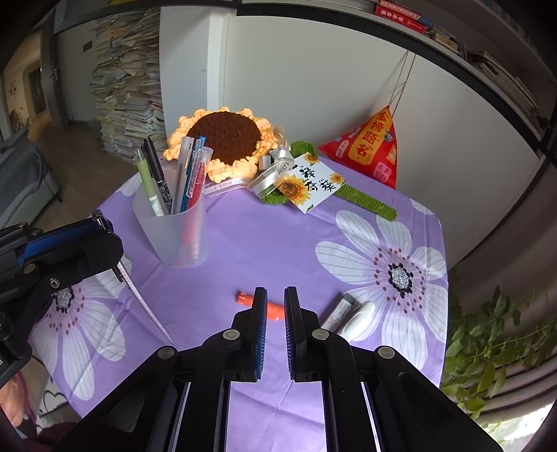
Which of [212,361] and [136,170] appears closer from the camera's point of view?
[212,361]

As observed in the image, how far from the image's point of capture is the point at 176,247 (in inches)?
8.04

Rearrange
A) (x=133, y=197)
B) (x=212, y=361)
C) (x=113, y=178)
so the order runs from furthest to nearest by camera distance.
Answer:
1. (x=113, y=178)
2. (x=133, y=197)
3. (x=212, y=361)

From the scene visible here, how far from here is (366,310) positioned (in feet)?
0.697

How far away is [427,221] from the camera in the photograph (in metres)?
0.359

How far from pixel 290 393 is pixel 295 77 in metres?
0.670

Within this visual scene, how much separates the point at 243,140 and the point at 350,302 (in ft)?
0.931

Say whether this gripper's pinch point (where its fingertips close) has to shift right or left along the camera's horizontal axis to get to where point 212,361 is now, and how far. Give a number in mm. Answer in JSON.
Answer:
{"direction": "left", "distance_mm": 23}

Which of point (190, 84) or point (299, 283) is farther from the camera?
point (190, 84)

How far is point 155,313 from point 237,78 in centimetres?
66.8

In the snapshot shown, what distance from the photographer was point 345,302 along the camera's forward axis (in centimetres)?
23.0

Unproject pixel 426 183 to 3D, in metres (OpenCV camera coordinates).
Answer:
(0.460, -0.168, 0.526)

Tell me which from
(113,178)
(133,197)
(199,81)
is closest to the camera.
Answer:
(133,197)

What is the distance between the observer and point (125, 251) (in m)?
0.236

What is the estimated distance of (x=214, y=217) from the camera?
0.291 meters

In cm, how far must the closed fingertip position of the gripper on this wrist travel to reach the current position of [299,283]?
12.4

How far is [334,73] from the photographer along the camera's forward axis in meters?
0.423

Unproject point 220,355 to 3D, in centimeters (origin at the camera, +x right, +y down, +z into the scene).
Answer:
(-1.9, 4.1, 6.5)

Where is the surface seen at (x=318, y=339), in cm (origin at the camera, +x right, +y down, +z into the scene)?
(1.6, 4.0, 7.5)

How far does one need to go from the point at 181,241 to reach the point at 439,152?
0.655 meters

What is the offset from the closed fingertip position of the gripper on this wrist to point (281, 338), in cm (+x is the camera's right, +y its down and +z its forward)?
(0.4, 6.9, 7.9)

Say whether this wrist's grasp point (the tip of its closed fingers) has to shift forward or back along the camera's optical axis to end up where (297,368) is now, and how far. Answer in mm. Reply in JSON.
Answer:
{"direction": "back", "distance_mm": 60}

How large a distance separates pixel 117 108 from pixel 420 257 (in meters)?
1.512

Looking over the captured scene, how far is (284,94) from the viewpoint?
524mm

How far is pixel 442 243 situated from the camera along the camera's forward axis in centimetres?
32.9

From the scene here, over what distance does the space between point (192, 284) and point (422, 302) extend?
31.4 centimetres

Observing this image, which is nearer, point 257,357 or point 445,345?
point 257,357
